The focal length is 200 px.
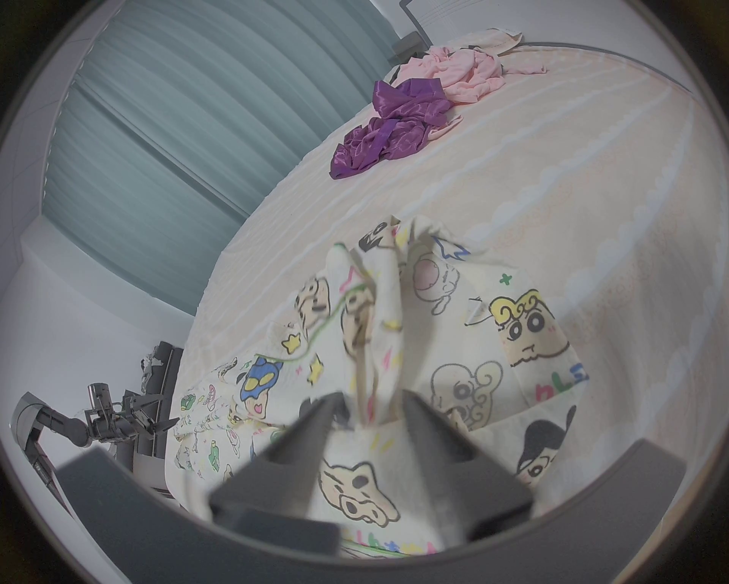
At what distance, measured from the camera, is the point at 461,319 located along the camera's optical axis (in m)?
0.11

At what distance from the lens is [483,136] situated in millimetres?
177

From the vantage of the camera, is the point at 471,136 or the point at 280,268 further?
the point at 280,268

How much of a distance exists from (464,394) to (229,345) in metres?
0.39

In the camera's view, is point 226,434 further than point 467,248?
Yes

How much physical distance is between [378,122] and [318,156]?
0.53 m

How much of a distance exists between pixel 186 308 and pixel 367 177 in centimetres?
266.4

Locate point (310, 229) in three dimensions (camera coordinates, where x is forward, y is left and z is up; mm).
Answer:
(321, 91, 107)

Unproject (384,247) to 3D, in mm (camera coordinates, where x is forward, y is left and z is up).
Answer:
(104, -11, 24)

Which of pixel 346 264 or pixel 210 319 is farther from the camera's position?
pixel 210 319

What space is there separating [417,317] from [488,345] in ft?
0.16

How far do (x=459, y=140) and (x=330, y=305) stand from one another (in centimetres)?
26.4

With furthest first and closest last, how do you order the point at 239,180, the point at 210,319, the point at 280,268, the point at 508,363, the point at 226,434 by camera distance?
the point at 239,180, the point at 210,319, the point at 280,268, the point at 226,434, the point at 508,363

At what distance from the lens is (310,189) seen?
47.1 centimetres

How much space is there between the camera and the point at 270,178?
125.0cm

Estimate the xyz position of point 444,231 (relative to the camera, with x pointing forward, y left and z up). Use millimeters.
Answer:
(120, -52, 39)

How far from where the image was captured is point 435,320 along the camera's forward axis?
0.12 meters

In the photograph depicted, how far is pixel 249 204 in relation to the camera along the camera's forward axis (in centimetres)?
134.0

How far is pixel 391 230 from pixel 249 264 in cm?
50.4

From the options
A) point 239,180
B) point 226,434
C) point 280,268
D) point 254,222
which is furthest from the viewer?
point 239,180

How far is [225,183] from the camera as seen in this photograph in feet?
3.83

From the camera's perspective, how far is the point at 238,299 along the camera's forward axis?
0.40 metres

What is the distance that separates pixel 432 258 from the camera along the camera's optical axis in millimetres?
142
